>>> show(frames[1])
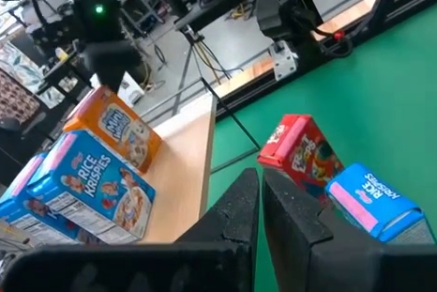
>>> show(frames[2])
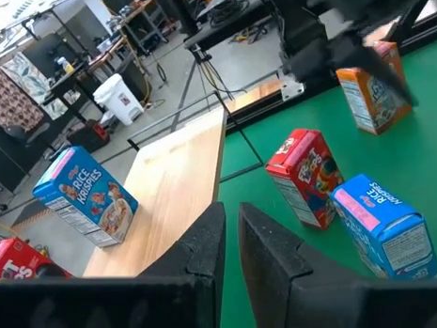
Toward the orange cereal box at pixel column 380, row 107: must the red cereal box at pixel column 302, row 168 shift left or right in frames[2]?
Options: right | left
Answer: right
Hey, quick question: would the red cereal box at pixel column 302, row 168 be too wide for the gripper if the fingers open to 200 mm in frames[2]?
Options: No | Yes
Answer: No
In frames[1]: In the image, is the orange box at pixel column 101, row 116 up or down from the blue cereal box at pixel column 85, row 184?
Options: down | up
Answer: up
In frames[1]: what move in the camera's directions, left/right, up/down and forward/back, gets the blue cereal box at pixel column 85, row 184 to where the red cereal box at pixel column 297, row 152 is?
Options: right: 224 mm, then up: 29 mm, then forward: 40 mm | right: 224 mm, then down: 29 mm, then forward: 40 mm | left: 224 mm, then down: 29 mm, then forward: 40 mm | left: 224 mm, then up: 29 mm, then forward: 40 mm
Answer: right: 224 mm, then up: 29 mm, then forward: 40 mm
